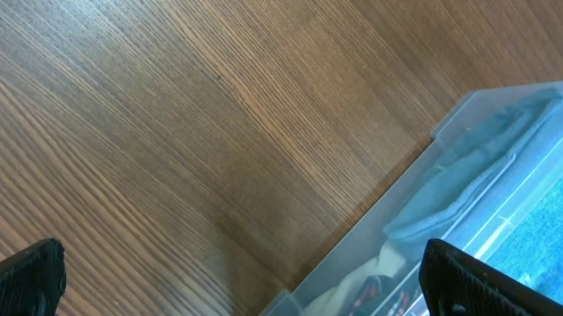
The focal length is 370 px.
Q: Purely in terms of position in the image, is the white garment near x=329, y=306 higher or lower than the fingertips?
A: lower
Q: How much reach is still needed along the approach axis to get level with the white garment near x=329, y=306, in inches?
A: 5.8 in
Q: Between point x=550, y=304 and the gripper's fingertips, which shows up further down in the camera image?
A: point x=550, y=304
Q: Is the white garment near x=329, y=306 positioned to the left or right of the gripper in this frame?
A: right
